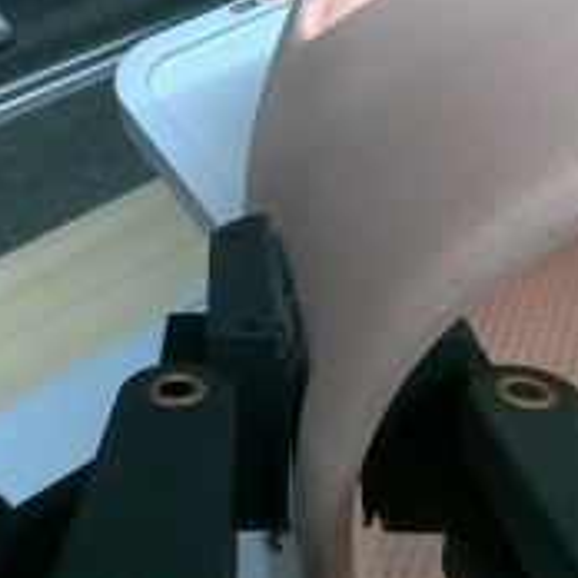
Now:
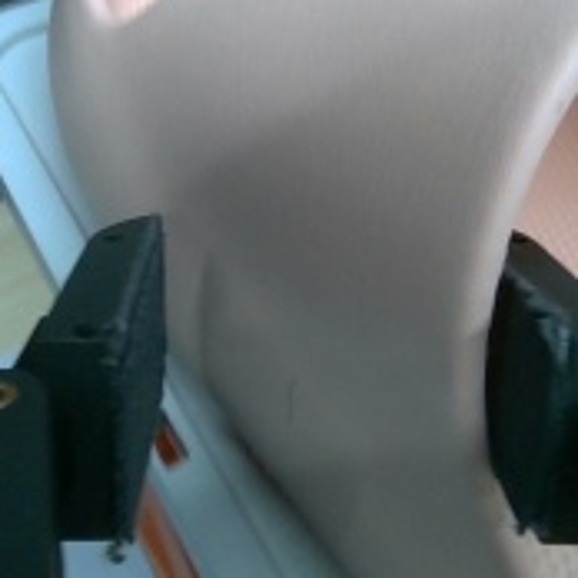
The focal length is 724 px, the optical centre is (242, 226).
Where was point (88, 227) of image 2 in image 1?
[246, 199]
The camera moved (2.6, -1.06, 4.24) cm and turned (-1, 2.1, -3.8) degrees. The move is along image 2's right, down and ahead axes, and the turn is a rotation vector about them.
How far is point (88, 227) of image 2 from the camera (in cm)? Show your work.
Same point in image 1: (246, 199)
Lens distortion: small
Corrected for the turn = (246, 199) rotated by (1, -2.1, 3.8) degrees = (222, 186)
Disparity in x = 222 - 88 = 134 px
Pixels from centre = 222 - 242 = -20 px
Depth = (focal length * move right - pixels from centre * move ahead) / disparity = (724 * 2.6 - (-20) * 4.24) / 134 = (1882.4 - (-84.8)) / 134 = 1967.2 / 134 = 14.7 cm
